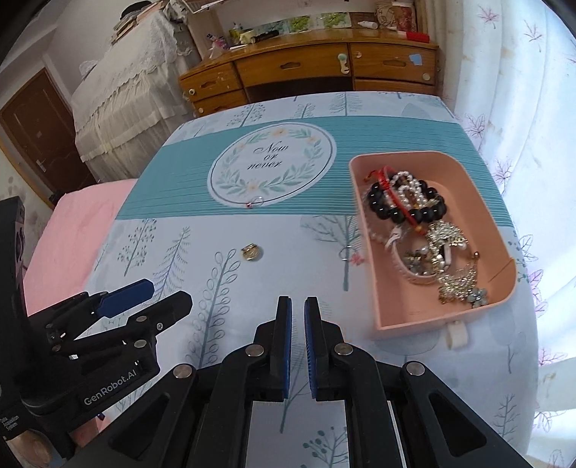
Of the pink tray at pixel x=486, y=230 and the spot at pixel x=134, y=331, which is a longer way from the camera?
The pink tray at pixel x=486, y=230.

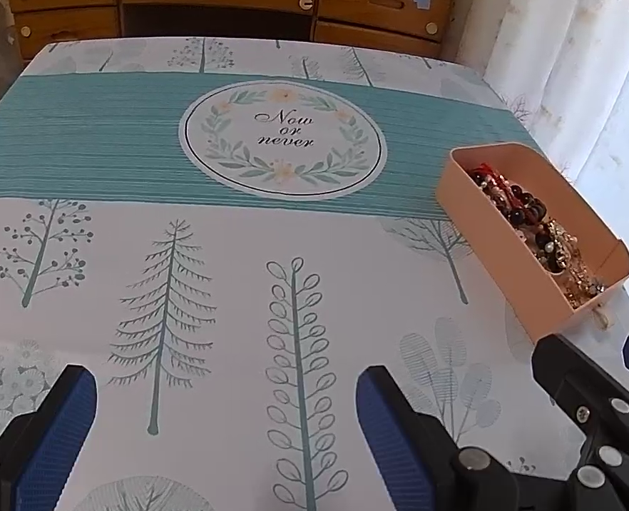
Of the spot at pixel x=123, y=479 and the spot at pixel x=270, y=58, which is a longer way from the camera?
The spot at pixel x=270, y=58.

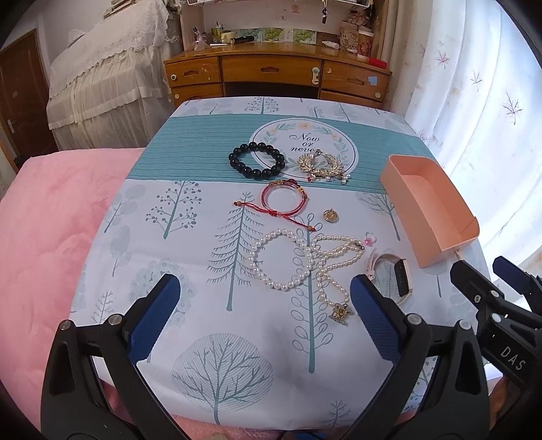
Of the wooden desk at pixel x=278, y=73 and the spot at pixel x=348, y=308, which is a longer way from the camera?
The wooden desk at pixel x=278, y=73.

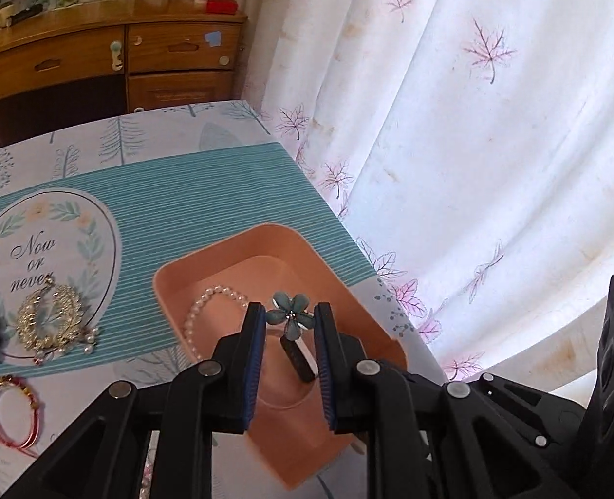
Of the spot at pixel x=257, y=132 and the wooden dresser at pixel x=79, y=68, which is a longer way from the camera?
The wooden dresser at pixel x=79, y=68.

